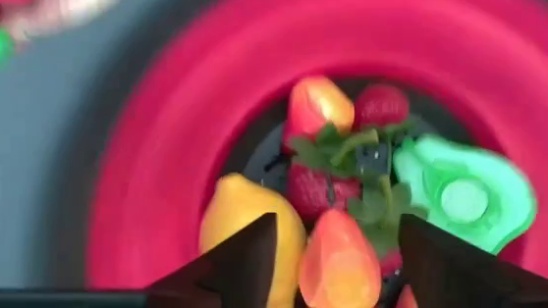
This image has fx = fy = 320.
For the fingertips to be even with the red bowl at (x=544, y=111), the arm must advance 24 mm.
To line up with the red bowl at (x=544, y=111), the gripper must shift right.
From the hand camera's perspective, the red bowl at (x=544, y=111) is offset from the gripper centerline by 35 mm up.
